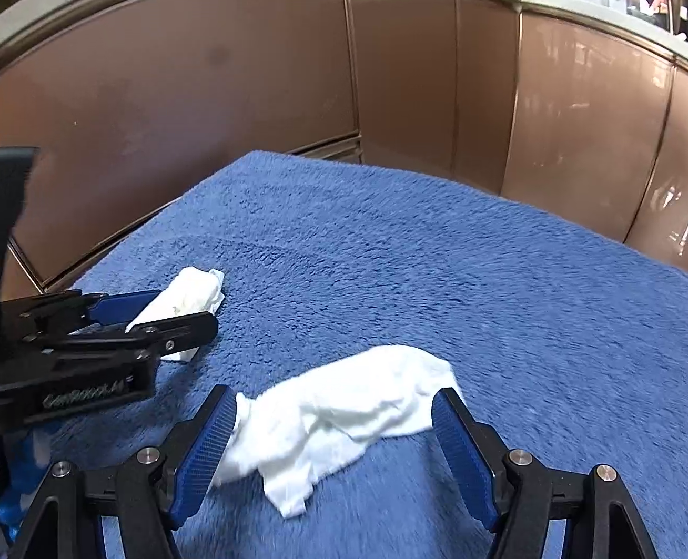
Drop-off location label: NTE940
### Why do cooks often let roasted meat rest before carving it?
Resting helps the meat hold on to its juices when it is cut.

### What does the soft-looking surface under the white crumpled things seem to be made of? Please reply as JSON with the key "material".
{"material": "fabric"}

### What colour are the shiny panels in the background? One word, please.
Brown

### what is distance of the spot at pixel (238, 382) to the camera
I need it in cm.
15.8

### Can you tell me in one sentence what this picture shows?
Two crumpled white pieces of tissue or cloth lie on a blue fuzzy surface, with black robot grippers reaching in and shiny brown panels behind.

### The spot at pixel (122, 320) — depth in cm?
17.3

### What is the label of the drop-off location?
It's NTE940.

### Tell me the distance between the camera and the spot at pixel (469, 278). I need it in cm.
19.7

